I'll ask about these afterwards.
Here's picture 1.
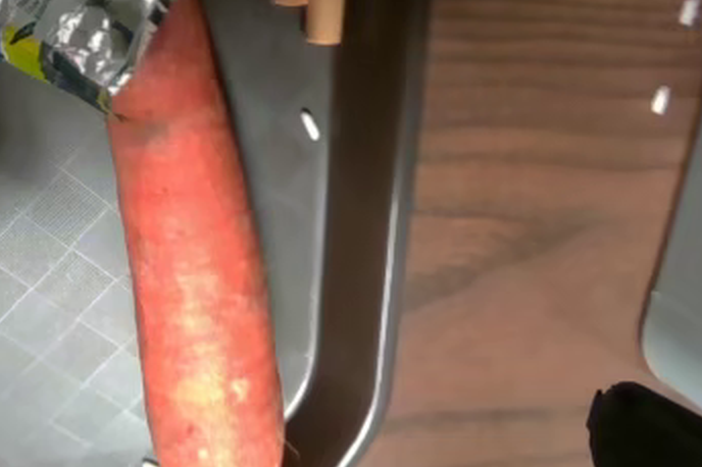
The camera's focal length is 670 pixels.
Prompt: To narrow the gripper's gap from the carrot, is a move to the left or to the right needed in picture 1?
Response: left

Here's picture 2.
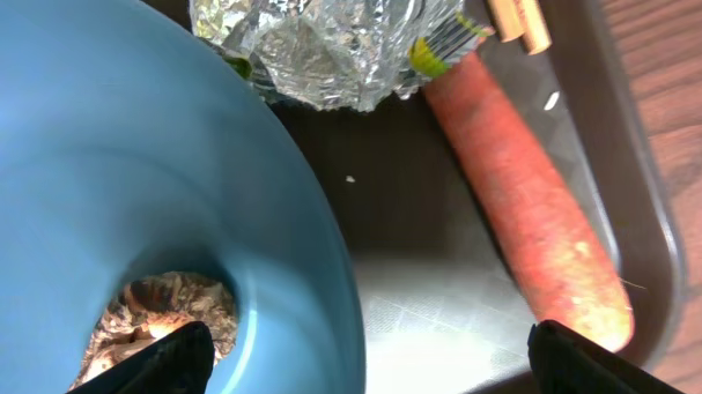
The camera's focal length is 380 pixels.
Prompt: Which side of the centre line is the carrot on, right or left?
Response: right

